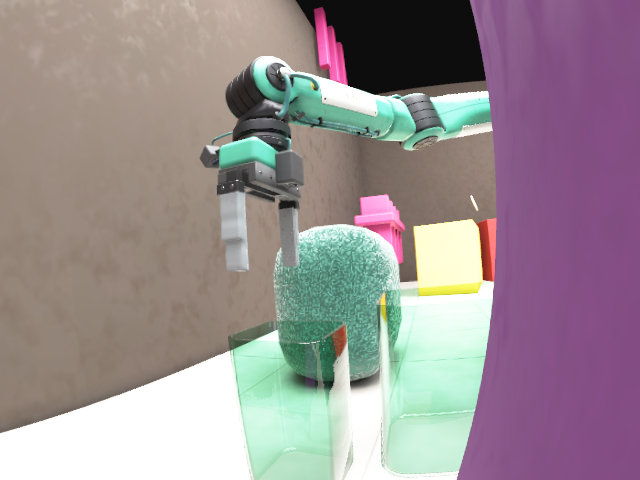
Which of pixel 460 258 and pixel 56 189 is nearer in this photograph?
pixel 56 189

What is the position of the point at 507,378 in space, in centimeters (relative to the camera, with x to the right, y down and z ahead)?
(5.8, 4.3, 8.0)

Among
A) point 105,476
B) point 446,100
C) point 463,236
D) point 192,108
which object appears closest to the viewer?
point 105,476

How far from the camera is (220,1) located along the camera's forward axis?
92.0 cm

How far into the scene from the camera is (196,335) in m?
0.756

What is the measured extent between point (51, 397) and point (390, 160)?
3.154m

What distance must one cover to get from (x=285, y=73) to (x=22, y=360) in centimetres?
58.1

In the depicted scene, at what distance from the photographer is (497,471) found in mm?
60

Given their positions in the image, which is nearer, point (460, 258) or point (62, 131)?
point (62, 131)

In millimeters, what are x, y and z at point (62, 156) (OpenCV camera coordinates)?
(-471, -153, 434)

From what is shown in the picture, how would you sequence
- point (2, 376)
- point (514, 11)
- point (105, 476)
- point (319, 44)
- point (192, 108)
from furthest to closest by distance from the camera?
point (319, 44) → point (192, 108) → point (2, 376) → point (105, 476) → point (514, 11)

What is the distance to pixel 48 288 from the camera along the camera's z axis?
397 mm

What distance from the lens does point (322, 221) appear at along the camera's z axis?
5.967 feet

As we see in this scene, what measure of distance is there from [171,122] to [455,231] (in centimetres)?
154.5

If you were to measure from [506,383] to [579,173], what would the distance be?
0.073 m

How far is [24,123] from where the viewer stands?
13.74 inches

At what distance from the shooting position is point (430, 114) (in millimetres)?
558

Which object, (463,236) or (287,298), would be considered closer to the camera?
(287,298)

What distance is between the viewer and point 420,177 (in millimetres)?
2977

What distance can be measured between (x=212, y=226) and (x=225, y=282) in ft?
0.558

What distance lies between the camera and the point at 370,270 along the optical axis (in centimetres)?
54.7

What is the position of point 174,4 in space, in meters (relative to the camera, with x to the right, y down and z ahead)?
(-0.434, -0.702, 0.695)

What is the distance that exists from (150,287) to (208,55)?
2.445 ft
